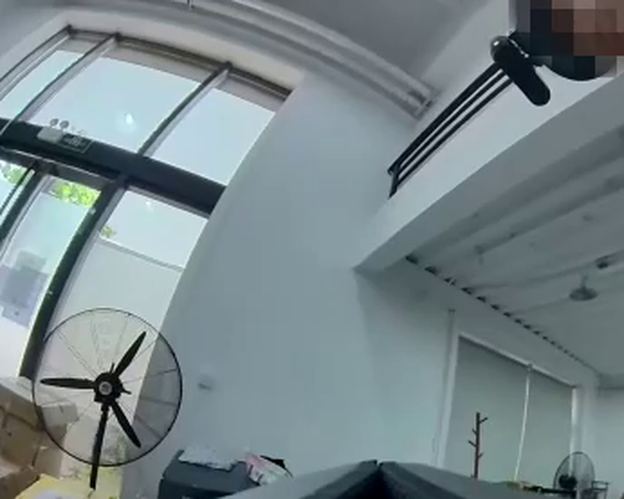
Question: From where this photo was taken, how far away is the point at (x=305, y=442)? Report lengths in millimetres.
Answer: Around 1957 millimetres.

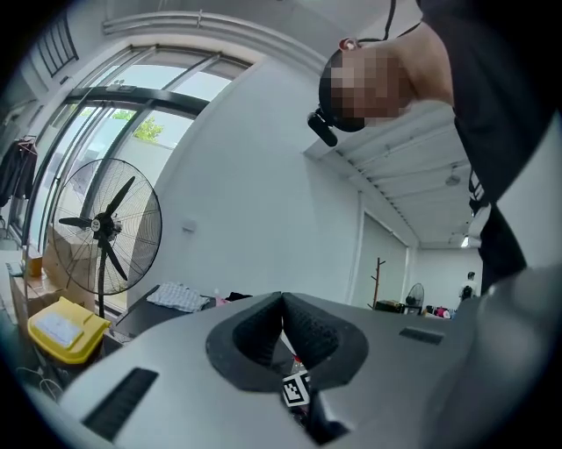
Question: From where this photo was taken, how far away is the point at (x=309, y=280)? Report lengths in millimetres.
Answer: Around 1644 millimetres.

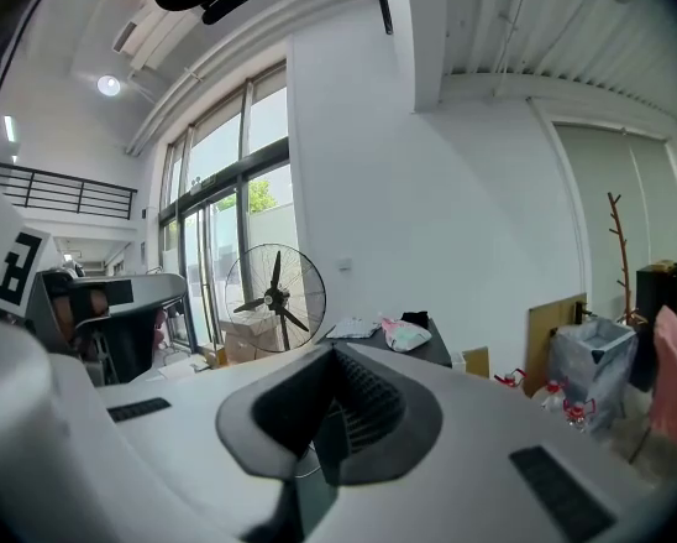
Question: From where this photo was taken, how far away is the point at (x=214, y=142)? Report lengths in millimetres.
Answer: Around 3044 millimetres.

